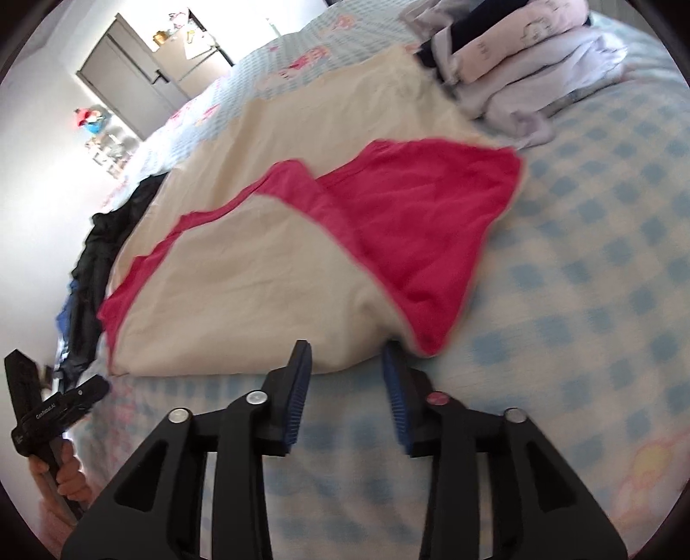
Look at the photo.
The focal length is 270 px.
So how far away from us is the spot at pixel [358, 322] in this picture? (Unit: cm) 12.0 centimetres.
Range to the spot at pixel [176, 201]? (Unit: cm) 38.1 centimetres.
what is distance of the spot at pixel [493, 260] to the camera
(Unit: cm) 11.8 centimetres.
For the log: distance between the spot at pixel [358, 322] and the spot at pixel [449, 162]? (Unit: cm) 11.8 centimetres.
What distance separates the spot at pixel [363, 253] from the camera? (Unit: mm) 144 millimetres.
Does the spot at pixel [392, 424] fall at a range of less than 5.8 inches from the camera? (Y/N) Y.
